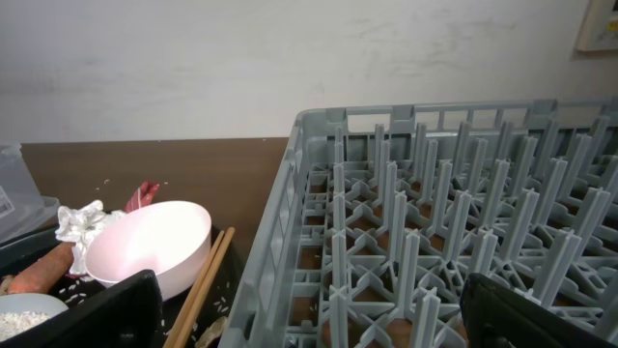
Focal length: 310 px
I need to line up with the bowl at pixel (157, 240). How far sideways, in inches? No need to be exact. Tell me briefly.
=> Just about 7 inches left.
find the forward offset of the bowl at pixel (157, 240) from the fingertips along the gripper's pointing direction
[inches] No need to be exact. Tell me briefly.
=> 9 inches from the fingertips.
